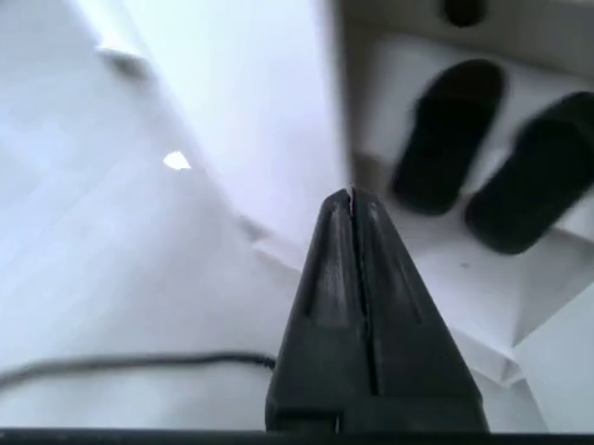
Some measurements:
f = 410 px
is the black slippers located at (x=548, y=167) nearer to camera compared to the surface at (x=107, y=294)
yes
